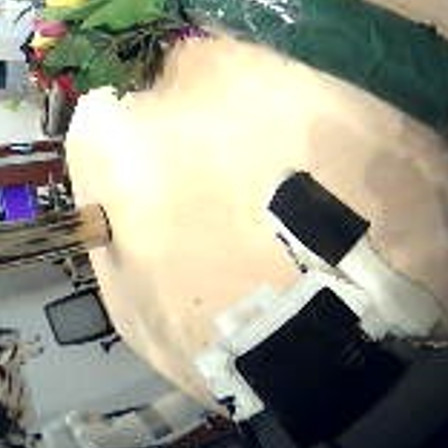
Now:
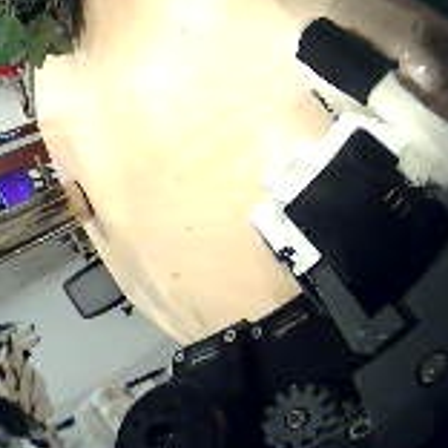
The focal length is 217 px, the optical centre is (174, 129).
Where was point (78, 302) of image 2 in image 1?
[56, 327]
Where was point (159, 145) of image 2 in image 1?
[217, 182]
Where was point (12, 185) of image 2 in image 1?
[16, 197]
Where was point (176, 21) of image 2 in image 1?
[254, 95]
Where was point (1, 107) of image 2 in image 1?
[21, 119]
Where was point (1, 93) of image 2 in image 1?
[24, 106]
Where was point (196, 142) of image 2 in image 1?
[253, 182]
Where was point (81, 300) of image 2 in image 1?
[60, 325]
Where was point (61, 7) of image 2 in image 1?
[149, 56]
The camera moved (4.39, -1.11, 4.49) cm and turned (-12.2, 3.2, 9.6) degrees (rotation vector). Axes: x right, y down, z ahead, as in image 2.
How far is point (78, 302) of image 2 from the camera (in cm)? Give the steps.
Same point in image 1: (56, 327)
Lens distortion: too large to triangulate
Depth ~ 150.3 cm
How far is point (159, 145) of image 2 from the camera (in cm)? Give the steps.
Same point in image 1: (217, 182)
Lens distortion: small
Without the rotation = (217, 182) rotated by (12.2, -3.2, -9.6) degrees = (208, 128)
Parallax in x = 208 - 159 = 49 px
Pixels from centre = 208 - 174 = 34 px
Depth = (focal length * move right - pixels from centre * move ahead) / parallax = (217 * 4.39 - 34 * 4.49) / 49 = (952.63 - 152.66) / 49 = 799.97 / 49 = 16.3 cm
